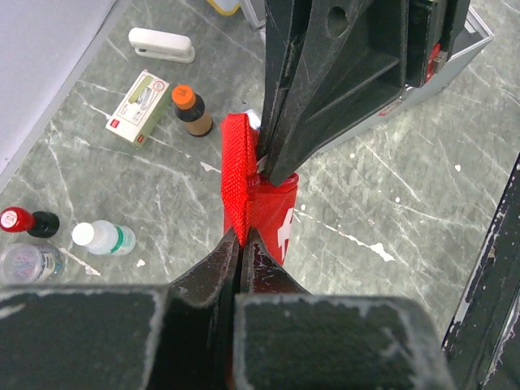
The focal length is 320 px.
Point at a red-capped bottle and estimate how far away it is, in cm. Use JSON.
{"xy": [41, 223], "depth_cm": 47.4}
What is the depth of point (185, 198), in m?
0.496
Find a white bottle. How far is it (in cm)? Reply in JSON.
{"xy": [103, 237], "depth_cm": 41.1}
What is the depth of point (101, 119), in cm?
53.3
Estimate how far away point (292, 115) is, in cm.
13.6
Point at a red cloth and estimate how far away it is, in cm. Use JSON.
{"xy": [258, 205], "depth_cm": 15.6}
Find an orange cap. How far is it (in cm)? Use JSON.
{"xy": [183, 95], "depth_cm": 42.5}
